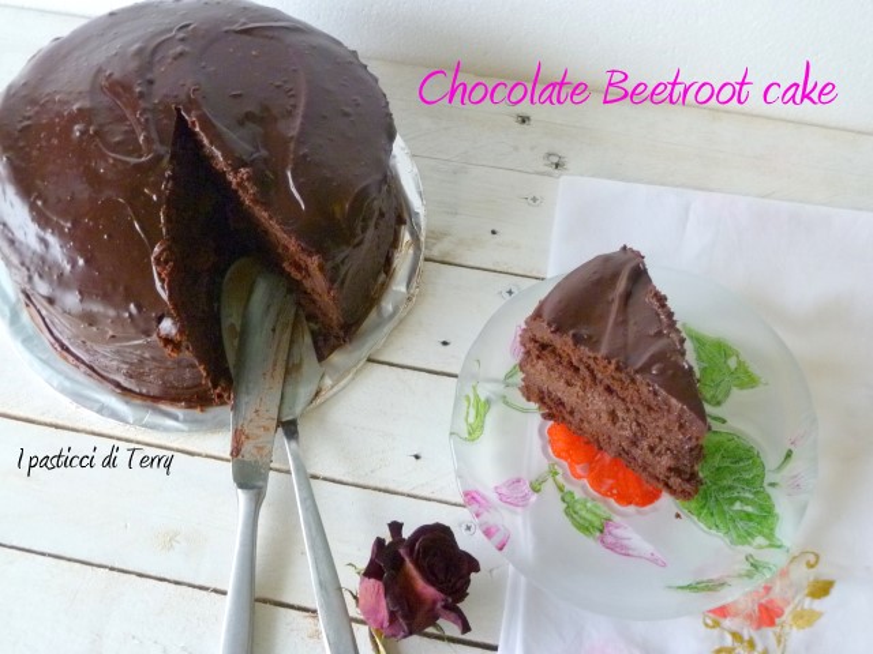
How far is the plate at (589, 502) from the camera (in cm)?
56.1
